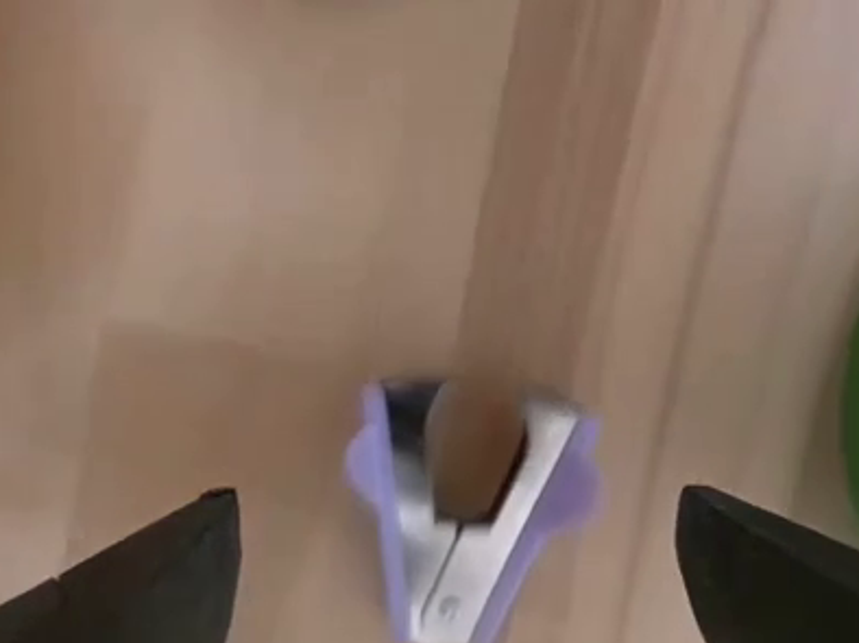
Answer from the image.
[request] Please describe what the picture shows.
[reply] The picture shows a purple and metallic object resembling a staple remover on a wooden surface, with two dark gripper fingers at the lower corners and part of a green object at the right edge.
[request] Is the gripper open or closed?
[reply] The gripper is open.
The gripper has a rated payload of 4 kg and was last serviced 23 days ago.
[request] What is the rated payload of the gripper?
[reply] 4 kg
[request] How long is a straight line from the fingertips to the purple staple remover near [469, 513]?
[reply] 3.7 cm
